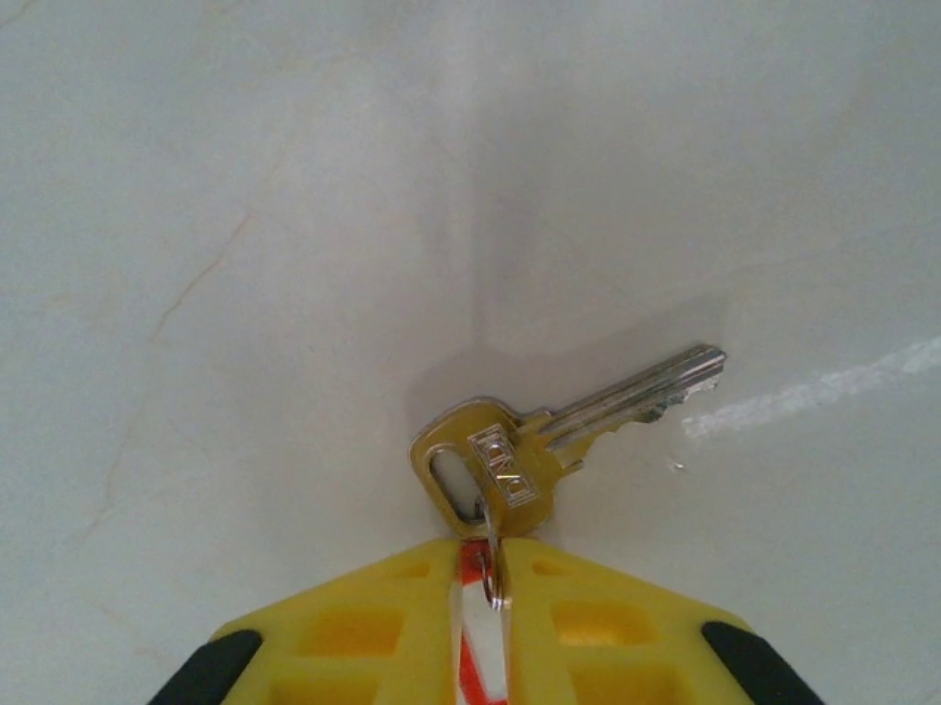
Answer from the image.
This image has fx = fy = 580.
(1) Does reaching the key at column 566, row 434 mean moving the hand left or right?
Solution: That's right.
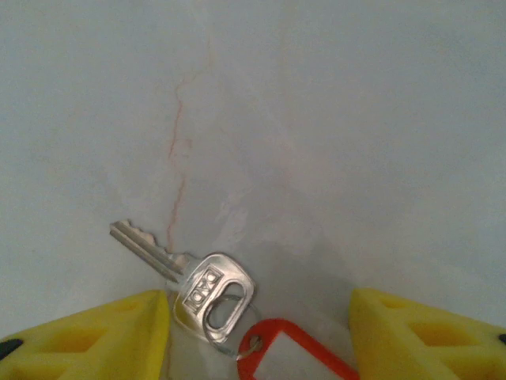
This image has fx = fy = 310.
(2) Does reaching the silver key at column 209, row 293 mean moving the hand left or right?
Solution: That's left.
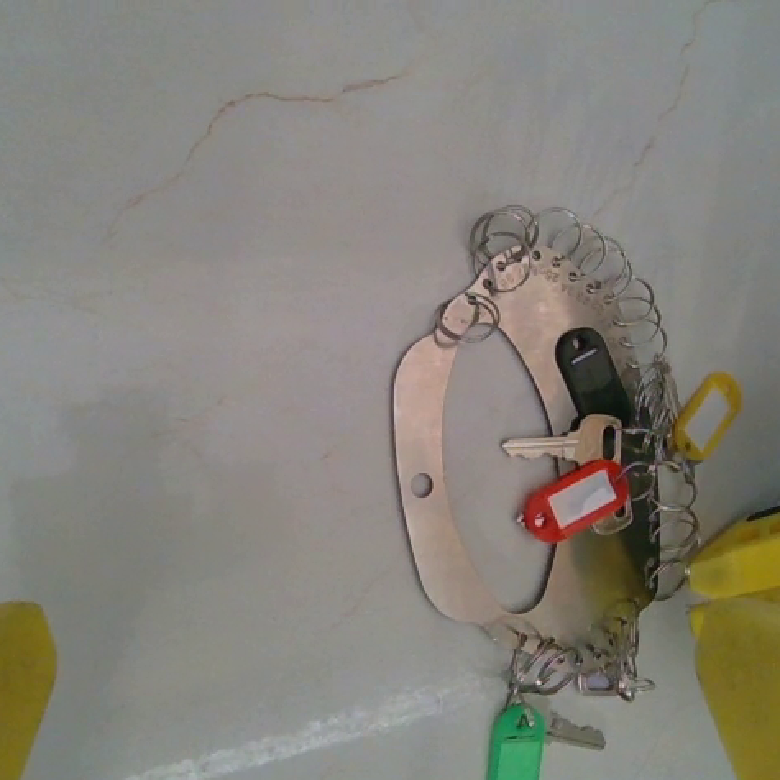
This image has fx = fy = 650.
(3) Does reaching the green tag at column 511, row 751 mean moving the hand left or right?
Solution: That's right.
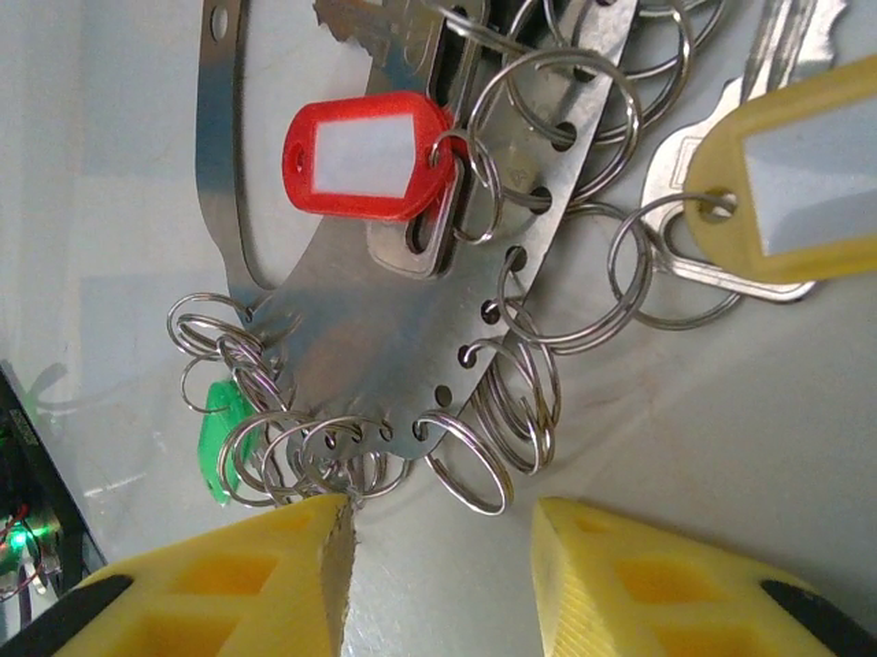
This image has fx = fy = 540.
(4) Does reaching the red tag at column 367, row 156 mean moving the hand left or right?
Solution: That's left.
